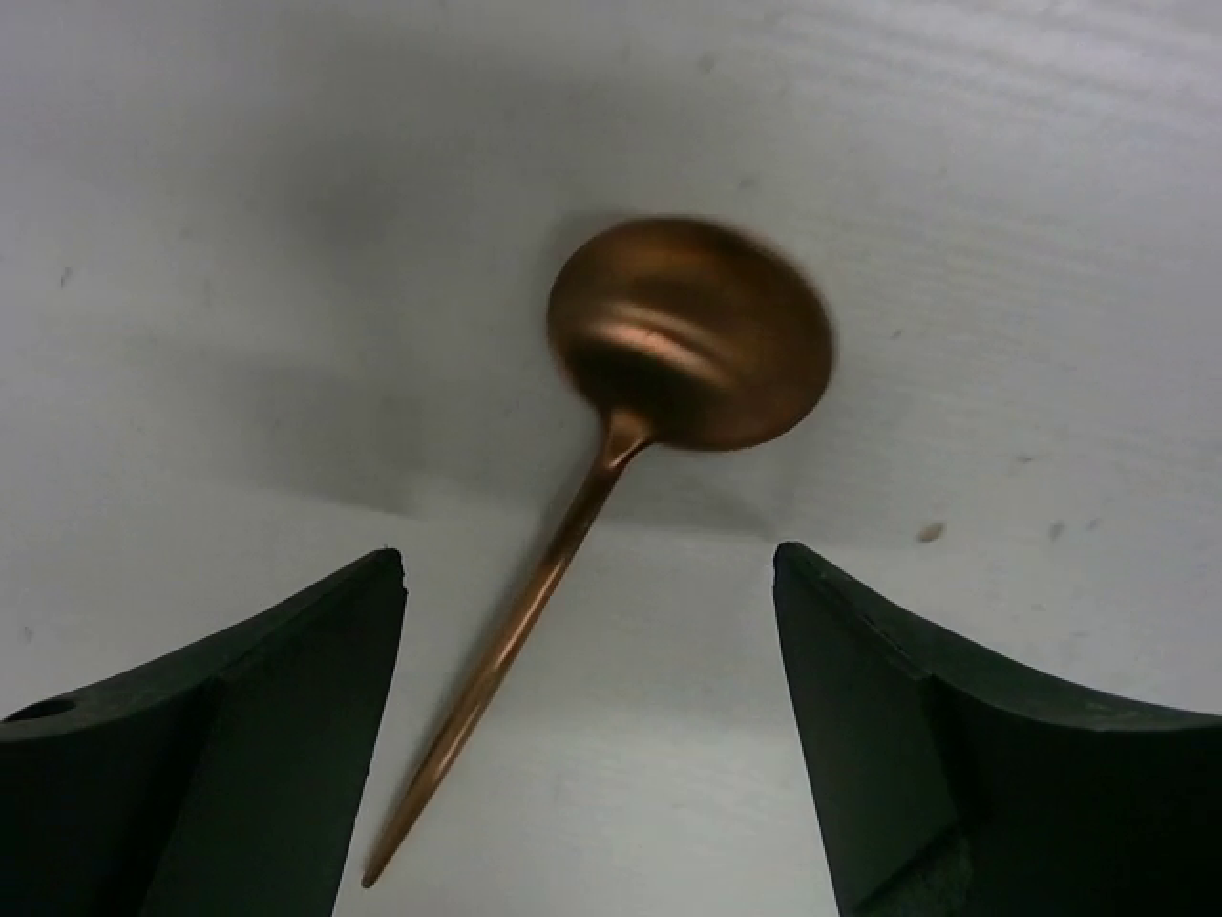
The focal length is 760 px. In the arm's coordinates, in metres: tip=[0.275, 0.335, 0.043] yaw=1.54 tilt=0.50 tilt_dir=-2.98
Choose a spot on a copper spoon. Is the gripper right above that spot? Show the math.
Copper spoon: pixel (688, 354)
Where the gripper would land: (596, 533)
Offset right in the image ≈ 0.019 m
Offset up in the image ≈ 0.043 m
Image right, in the arm's axes = (cos(yaw), sin(yaw)) = (cos(1.54), sin(1.54)) = (0.031, 1.000)
Image up, in the arm's axes = (-sin(yaw), cos(yaw)) = (-1.000, 0.031)
Move = offset right * image right + offset up * image up = 0.019 * (0.031, 1.000) + 0.043 * (-1.000, 0.031) = (-0.042, 0.020) m
New position = tip + move = (0.275, 0.335) + (-0.042, 0.020) = (0.233, 0.355) m
Distance to move = sqrt((-0.042)^2 + 0.020^2) = 0.047 m
Lined up (within 0.02 m)? 0.047 >= 0.02, so no
